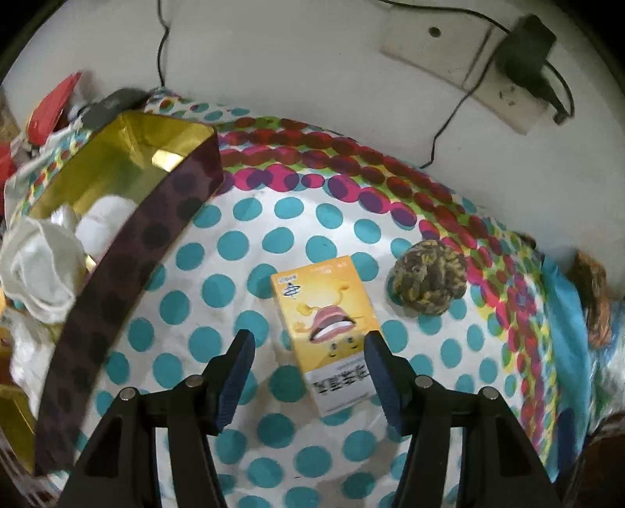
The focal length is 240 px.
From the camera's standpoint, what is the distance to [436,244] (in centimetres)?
13.6

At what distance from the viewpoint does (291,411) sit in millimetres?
126

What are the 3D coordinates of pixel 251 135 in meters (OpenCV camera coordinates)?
(-0.060, -0.142, 0.222)

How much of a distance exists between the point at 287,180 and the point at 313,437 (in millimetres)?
197

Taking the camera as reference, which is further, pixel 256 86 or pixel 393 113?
pixel 256 86

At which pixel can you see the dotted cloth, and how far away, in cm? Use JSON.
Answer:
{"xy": [249, 219], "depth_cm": 17.7}

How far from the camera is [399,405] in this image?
0.066m

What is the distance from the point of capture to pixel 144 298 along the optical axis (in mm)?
141

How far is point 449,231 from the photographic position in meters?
0.201

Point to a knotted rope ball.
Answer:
(429, 277)

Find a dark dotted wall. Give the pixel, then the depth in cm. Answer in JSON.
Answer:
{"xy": [129, 251], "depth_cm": 11.4}

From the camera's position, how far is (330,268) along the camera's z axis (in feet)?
0.436

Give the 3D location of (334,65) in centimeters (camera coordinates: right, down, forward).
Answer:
(2.6, -19.9, 17.1)

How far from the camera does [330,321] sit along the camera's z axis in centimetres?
12.2

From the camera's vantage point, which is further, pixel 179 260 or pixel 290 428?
pixel 179 260

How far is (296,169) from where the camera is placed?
0.205 meters

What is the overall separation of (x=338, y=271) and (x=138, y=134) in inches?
9.89

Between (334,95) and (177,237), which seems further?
(334,95)

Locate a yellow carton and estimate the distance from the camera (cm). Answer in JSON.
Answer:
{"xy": [328, 328], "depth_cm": 12.1}

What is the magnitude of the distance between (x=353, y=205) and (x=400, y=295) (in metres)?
0.090

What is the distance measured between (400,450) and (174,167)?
0.783 ft
